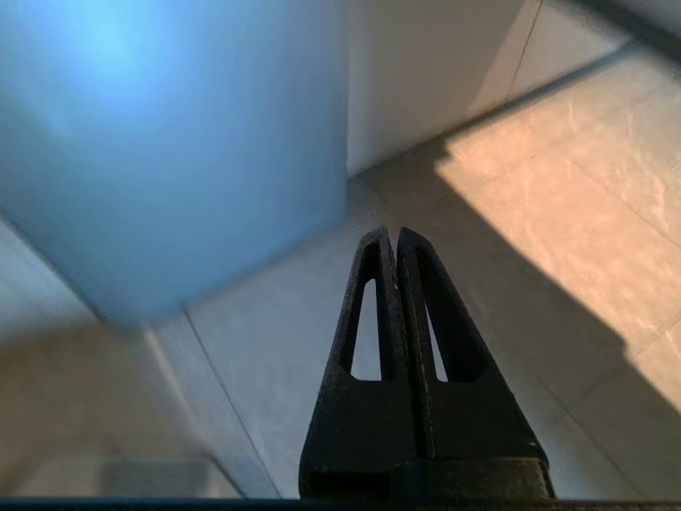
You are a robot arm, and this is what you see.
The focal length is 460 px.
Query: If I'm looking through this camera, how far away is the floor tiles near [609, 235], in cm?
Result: 120.0
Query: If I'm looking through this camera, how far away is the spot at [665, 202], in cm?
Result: 125.7
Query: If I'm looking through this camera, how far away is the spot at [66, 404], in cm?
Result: 98.1
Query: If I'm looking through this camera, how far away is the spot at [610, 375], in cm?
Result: 99.8
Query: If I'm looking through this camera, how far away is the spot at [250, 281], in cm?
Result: 114.1
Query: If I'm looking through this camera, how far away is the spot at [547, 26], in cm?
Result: 120.4
